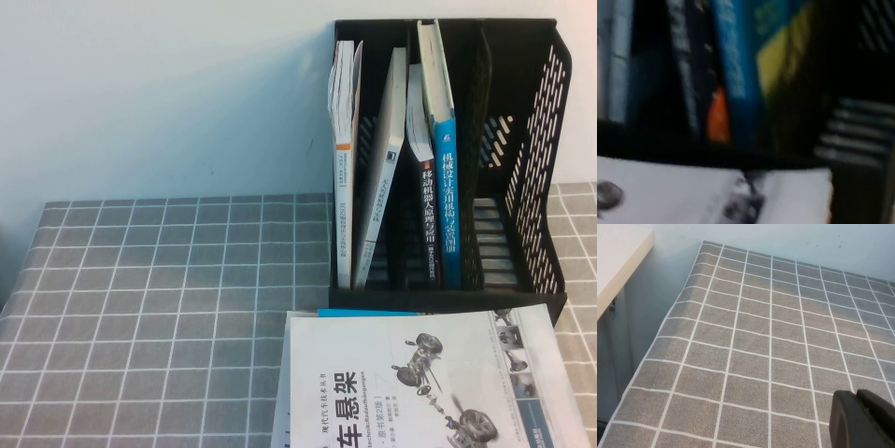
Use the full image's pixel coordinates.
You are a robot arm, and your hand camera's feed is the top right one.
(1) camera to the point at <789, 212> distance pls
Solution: ~33cm
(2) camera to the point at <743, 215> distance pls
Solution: ~34cm
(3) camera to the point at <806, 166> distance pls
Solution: ~36cm
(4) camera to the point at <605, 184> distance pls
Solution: ~36cm
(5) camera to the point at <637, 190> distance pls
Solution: ~36cm
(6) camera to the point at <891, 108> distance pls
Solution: ~62cm
